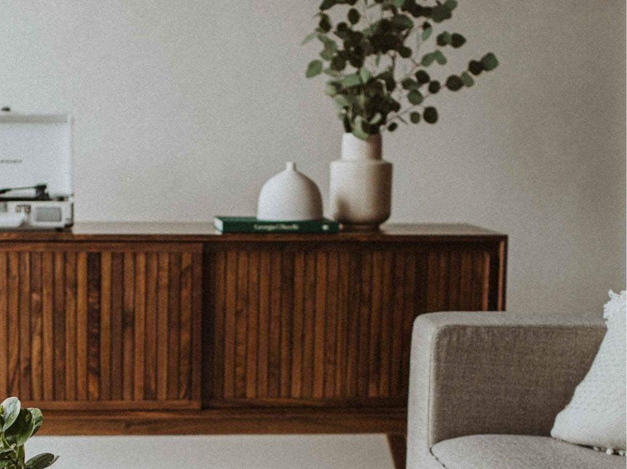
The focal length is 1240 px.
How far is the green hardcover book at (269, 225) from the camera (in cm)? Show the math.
Opposite edges: (214, 224), (339, 224)
Physical size ≈ 29.0 cm
Apparent size = 339 - 214 = 125 px
Distance from the camera = focal length · physical size / apparent size = 1240 · 29.0 / 125 = 287.7 cm
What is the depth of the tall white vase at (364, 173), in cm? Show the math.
Opposite edges: (352, 134), (352, 225)
Physical size ≈ 22.2 cm
Apparent size = 225 - 134 = 91 px
Distance from the camera = focal length · physical size / apparent size = 1240 · 22.2 / 91 = 302.5 cm
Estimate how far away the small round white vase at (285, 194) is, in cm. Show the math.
Opposite edges: (258, 199), (322, 199)
Physical size ≈ 15.1 cm
Apparent size = 322 - 258 = 64 px
Distance from the camera = focal length · physical size / apparent size = 1240 · 15.1 / 64 = 292.6 cm
